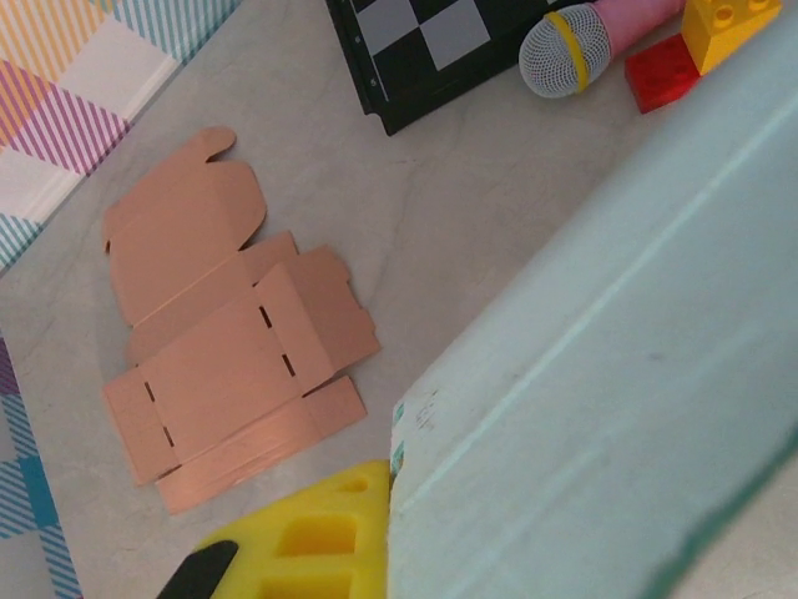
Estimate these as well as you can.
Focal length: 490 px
Q1. In a horizontally flipped copy of this image, which side of the pink microphone would the yellow plastic brick at pixel (716,25) be on, right or left?
A1. left

Q2. Dragging a cursor across the photo from the left edge to the right edge, which would it pass first, the yellow plastic brick at pixel (716,25) or the pink microphone?
A2. the pink microphone

Q3. Suppose the picture is shown in a mirror. Does the red plastic brick at pixel (661,74) then appear on the left?
A3. yes

